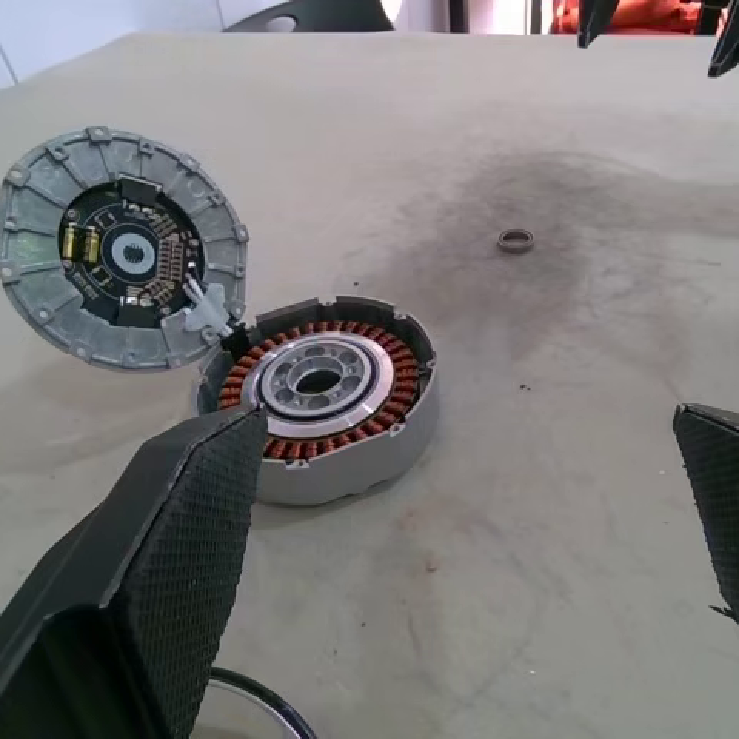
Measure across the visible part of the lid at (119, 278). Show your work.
Actual span ≈ 7.4 cm
Opposite edges: (110, 366), (134, 134)
Span in the image = √((134 - 110)² + (366 - 134)²) = 233 px
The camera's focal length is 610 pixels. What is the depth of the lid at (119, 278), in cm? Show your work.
Distance = focal length × actual span / span in the image = 610 × 7.4 / 233 = 19.4 cm
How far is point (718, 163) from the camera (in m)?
0.385
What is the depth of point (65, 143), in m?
0.178
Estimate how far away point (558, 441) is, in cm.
22.6
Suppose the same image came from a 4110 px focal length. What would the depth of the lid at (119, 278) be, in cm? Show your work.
Distance = focal length × actual span / span in the image = 4110 × 7.4 / 233 = 130.5 cm
